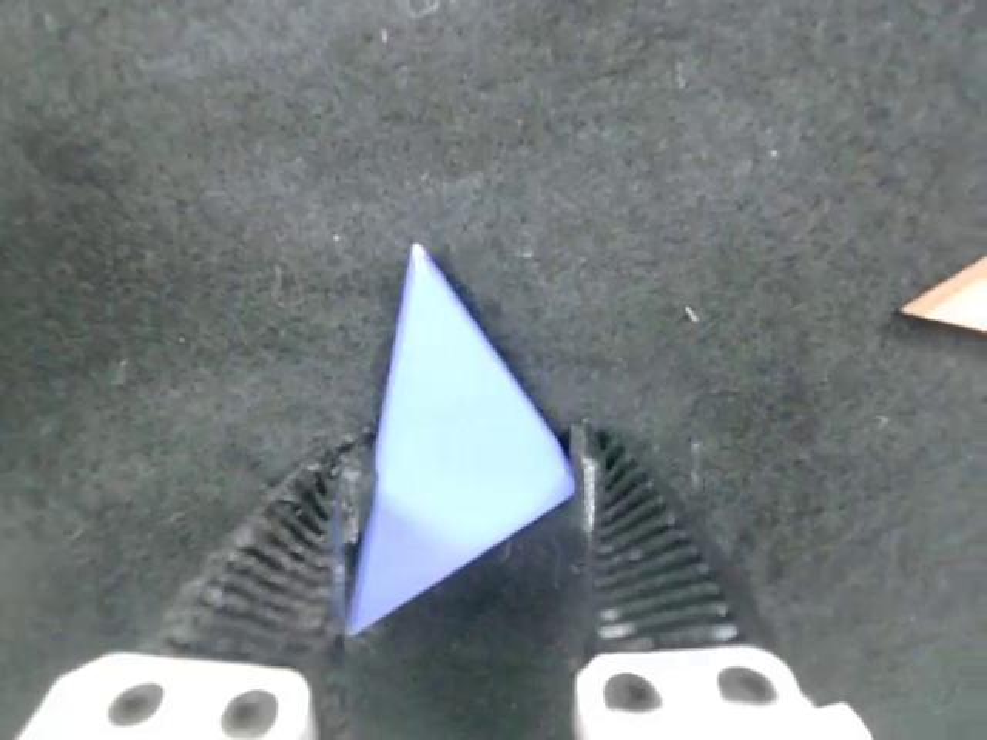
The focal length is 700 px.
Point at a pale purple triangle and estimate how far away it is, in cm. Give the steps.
Pixel: (448, 400)
Edges: (377, 438), (571, 470)
Size in the image = √((571 - 377)² + (470 - 438)²) = 197 px
Physical size ≈ 3.2 cm
Distance from the camera = focal length · physical size / size in the image = 700 · 3.2 / 197 = 11.4 cm
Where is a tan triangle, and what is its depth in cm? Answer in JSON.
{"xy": [953, 298], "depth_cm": 12.3}
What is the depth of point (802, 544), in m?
0.14
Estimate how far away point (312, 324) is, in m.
0.11
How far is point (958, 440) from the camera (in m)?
0.13
